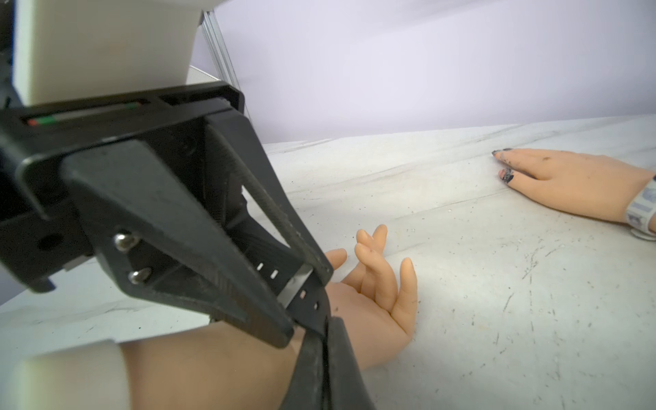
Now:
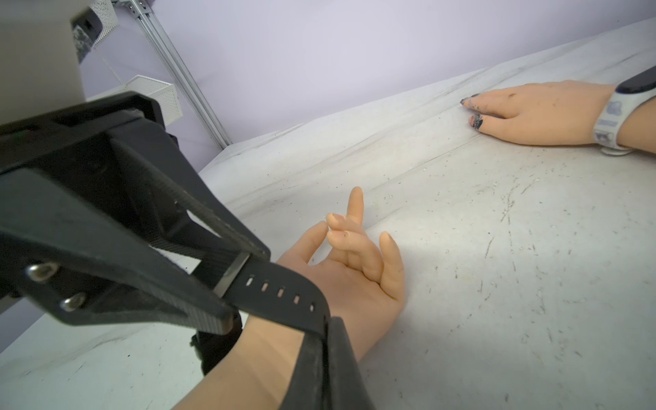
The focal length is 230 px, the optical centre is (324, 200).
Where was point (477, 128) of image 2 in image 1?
[506, 182]
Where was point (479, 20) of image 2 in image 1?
[520, 78]
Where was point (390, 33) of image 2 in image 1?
[432, 74]
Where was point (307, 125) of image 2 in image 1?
[336, 141]
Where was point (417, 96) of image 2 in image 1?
[448, 137]
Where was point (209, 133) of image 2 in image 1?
hidden
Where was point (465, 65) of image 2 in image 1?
[499, 117]
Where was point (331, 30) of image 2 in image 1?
[375, 59]
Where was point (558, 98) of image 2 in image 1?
[594, 172]
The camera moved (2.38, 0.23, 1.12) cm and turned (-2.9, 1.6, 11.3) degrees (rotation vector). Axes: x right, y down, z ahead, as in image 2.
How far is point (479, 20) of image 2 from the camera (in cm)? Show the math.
In image 1: (520, 78)
Lens distortion: small, but non-square pixels can throw off triangulation
Depth ≈ 40.3 cm
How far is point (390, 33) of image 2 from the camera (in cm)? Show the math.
In image 1: (432, 74)
Lens distortion: small, but non-square pixels can throw off triangulation
Depth ≈ 45.5 cm
